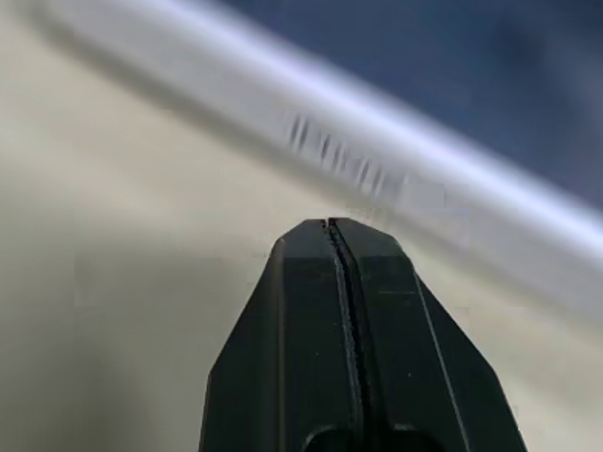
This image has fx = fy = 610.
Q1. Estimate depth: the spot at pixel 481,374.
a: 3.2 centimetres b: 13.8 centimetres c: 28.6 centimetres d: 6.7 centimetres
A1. d

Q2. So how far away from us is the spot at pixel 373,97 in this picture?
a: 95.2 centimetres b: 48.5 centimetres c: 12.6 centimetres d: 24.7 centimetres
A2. c

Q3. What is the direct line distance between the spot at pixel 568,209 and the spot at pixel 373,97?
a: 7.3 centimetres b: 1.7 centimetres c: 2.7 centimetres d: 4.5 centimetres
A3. d

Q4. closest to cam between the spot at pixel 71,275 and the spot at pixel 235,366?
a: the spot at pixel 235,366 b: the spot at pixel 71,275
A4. a

